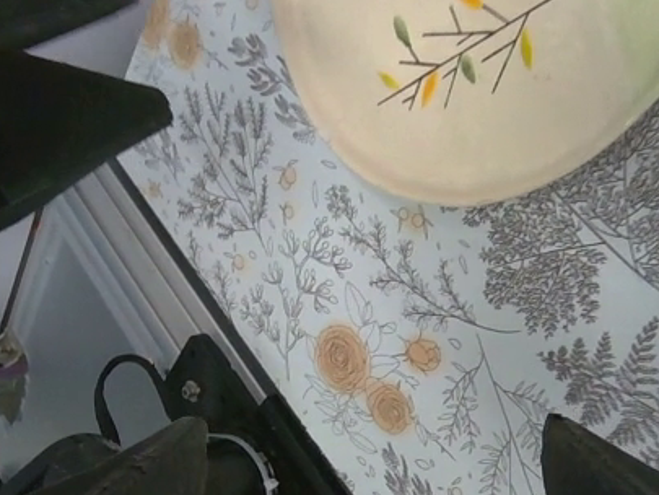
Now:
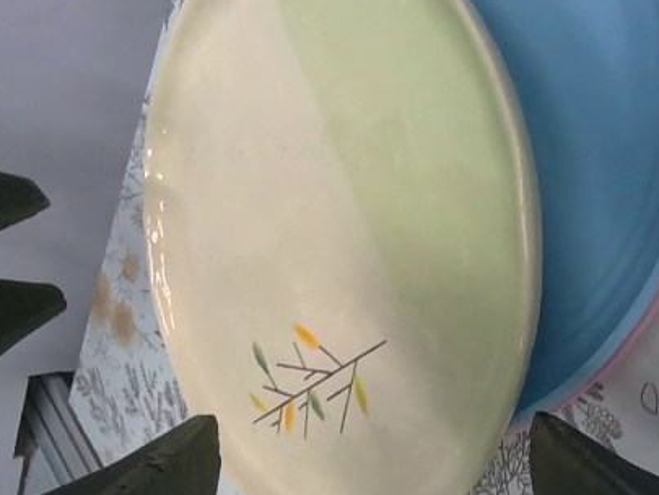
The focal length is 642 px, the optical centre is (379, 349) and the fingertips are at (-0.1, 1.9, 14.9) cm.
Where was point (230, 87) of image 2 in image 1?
out of view
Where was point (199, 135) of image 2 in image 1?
out of view
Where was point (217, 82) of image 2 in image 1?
out of view
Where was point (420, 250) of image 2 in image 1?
out of view
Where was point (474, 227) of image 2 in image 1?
out of view
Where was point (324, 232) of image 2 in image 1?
out of view
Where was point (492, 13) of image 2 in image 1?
out of view
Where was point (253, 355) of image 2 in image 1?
[392, 30]
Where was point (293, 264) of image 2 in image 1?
out of view
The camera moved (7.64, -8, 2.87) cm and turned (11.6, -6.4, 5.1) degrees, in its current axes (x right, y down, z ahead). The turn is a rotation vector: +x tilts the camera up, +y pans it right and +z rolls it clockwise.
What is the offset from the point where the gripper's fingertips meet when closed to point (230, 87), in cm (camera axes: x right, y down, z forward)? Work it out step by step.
Match in image 1: out of view, so can't triangulate
Estimated depth ≈ 23.5 cm
Right of the camera = (x - centre x) * depth / focal length = (230 - 379) * 23.5 / 642 = -5.5 cm
Down from the camera = (y - centre y) * depth / focal length = (87 - 349) * 23.5 / 642 = -9.6 cm
From the fingertips = (right, down, depth) - fingertips = (-5.5, -9.6, 23.5) - (-0.1, 1.9, 14.9) = (-5.4, -11.5, 8.6) cm
Between the fingers? no
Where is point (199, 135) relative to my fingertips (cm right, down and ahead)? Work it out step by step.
Match in image 1: out of view, so can't triangulate
Estimated depth ≈ 25.7 cm
Right of the camera = (x - centre x) * depth / focal length = (199 - 379) * 25.7 / 642 = -7.2 cm
Down from the camera = (y - centre y) * depth / focal length = (135 - 349) * 25.7 / 642 = -8.6 cm
From the fingertips = (right, down, depth) - fingertips = (-7.2, -8.6, 25.7) - (-0.1, 1.9, 14.9) = (-7.1, -10.5, 10.8) cm
Between the fingers? no
